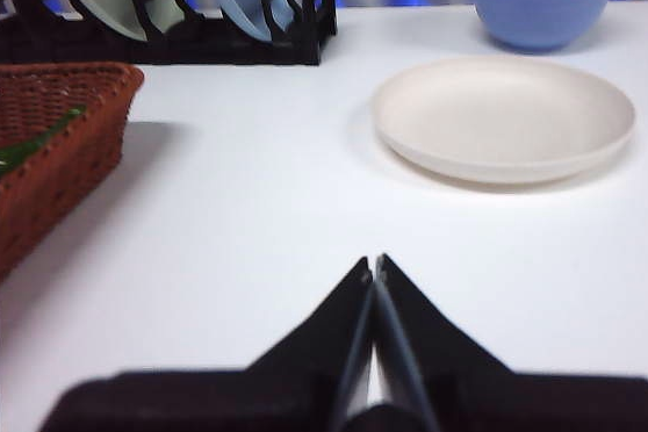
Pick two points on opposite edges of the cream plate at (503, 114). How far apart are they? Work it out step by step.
Actual size ≈ 19.2 cm
Edge pixels: (372, 111), (632, 129)
Size in the image = sqrt((632 - 372)^2 + (129 - 111)^2) = 261 px
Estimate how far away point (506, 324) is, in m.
0.264
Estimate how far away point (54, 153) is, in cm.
29.9
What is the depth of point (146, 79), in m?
0.561
